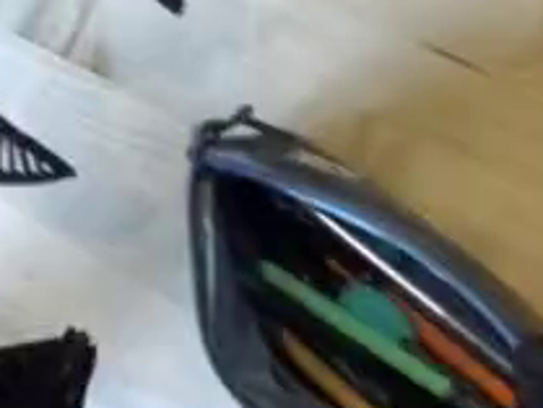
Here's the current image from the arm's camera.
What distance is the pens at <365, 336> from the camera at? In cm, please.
Looks like 41.7 centimetres.

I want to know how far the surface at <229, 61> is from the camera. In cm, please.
Roughly 54.6 centimetres from the viewpoint.

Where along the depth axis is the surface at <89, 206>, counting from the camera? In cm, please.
Somewhere near 55.3 centimetres.

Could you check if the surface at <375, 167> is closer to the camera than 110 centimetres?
Yes.

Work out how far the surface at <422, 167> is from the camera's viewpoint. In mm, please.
Roughly 489 millimetres from the viewpoint.

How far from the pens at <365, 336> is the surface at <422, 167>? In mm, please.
The distance is about 111 millimetres.

